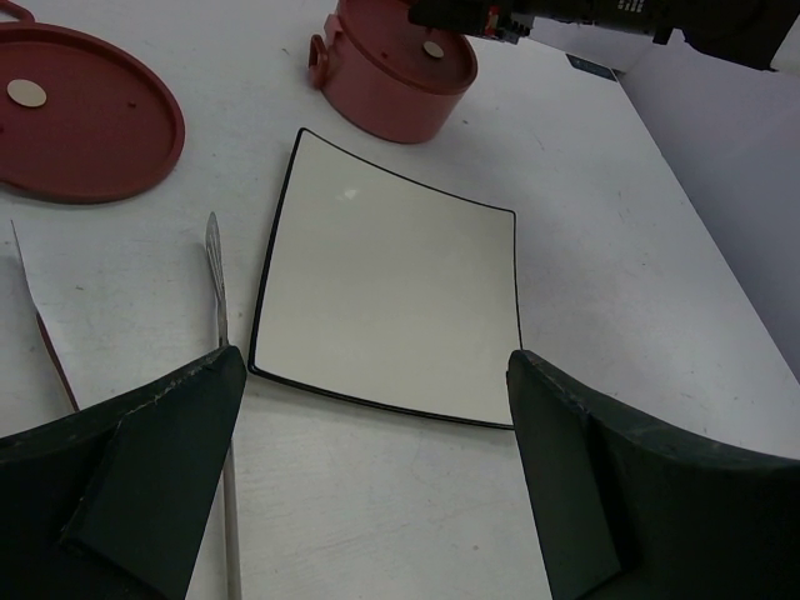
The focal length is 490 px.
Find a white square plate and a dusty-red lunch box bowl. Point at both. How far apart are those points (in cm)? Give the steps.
White square plate: pixel (388, 306), depth: about 36.6 cm
Dusty-red lunch box bowl: pixel (395, 75), depth: about 42.0 cm
Gap in the image plane: about 19.9 cm
Depth gap = 42.0 - 36.6 = 5.4 cm
Total distance = sqrt(gap in the image plane^2 + depth gap^2) = sqrt(19.9^2 + 5.4^2) = 20.6 cm
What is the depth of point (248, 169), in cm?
38.7
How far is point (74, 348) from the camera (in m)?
0.275
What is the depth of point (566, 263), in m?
0.511
